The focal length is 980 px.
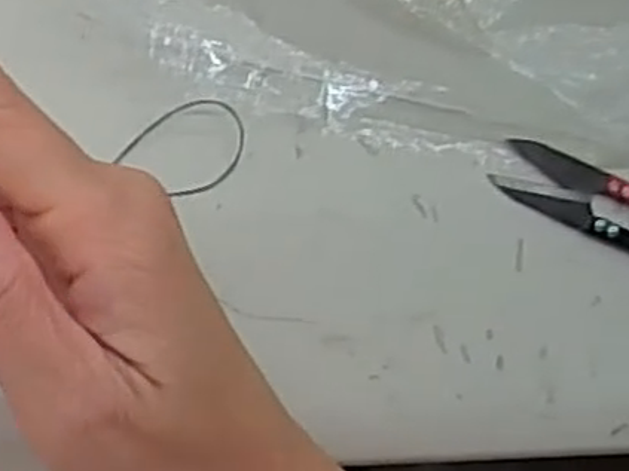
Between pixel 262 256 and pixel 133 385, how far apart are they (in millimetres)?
133

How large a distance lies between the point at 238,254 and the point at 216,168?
0.029 metres

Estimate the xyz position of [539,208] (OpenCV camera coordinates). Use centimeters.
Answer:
(7.6, -0.8, 36.5)

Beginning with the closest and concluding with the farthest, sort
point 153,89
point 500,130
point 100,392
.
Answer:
point 100,392
point 153,89
point 500,130

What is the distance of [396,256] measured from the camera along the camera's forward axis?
348 millimetres

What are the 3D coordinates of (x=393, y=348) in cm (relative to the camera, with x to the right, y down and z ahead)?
(2.6, 3.9, 34.5)

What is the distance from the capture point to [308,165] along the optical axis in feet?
1.112

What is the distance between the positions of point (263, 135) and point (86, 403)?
0.156m

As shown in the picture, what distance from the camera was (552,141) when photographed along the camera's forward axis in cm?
36.4

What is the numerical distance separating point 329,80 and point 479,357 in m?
0.109

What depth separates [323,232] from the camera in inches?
13.37

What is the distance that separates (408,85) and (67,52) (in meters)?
0.115

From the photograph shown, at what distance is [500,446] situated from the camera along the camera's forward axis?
354mm

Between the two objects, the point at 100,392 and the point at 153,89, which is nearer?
the point at 100,392

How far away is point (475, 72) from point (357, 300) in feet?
0.281

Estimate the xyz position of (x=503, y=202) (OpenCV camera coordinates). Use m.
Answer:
(0.063, -0.011, 0.361)

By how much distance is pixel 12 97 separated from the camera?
19.7 cm

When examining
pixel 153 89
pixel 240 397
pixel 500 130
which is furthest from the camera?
pixel 500 130

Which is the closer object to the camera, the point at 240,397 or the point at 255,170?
the point at 240,397

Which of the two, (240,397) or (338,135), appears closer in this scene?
(240,397)

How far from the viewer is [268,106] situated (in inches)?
13.08

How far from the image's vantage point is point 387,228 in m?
0.346

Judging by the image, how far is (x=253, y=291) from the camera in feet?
1.082
